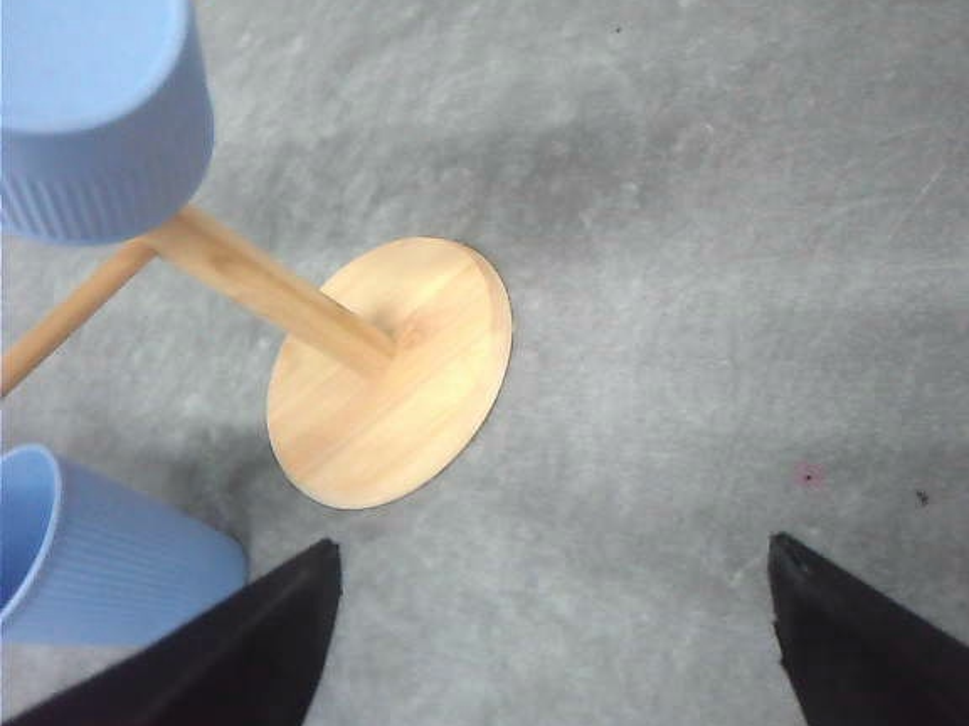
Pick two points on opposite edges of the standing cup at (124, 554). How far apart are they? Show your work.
Real span ≈ 7.2 cm
Opposite edges: (124, 486), (124, 647)
Span in pixels = 647 - 486 = 161 px
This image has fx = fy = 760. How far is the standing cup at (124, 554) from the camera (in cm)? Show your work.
Depth = focal length · real span / span in pixels = 760 · 7.2 / 161 = 34.0 cm
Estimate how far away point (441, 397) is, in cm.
35.7
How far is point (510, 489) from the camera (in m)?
0.331
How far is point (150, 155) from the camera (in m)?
0.210
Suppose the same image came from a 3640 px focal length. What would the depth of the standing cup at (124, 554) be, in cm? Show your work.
Depth = focal length · real span / span in pixels = 3640 · 7.2 / 161 = 162.8 cm
